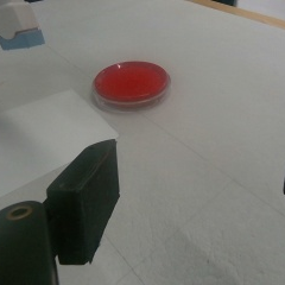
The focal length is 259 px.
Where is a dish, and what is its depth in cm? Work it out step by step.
Position in the image: (131, 81)
Endpoints: (93, 84), (169, 84)
Size in pixels = 169 − 93 = 76 px
Physical size ≈ 7.6 cm
Depth = focal length × physical size ÷ size in pixels = 259 × 7.6 ÷ 76 = 25.9 cm
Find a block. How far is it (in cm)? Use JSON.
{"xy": [17, 26], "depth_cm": 14.4}
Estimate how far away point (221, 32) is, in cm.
39.6
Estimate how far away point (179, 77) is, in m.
0.295
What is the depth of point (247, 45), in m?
0.360
